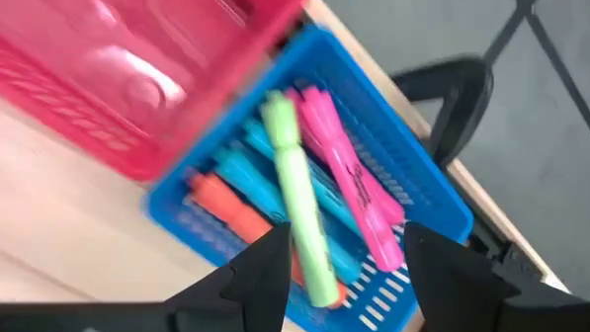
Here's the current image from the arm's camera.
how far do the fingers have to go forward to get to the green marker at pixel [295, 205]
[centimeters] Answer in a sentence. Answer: The remaining forward travel before the fingers are even with the green marker at pixel [295, 205] is 6.2 centimeters.
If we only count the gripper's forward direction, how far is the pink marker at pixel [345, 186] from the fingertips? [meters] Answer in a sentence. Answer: Ignoring sideways offset, the pink marker at pixel [345, 186] is ahead of the fingertips along the gripper's pointing direction by 0.077 meters.
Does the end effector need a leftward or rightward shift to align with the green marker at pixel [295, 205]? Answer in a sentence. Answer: To center on the green marker at pixel [295, 205], the arm must translate left.
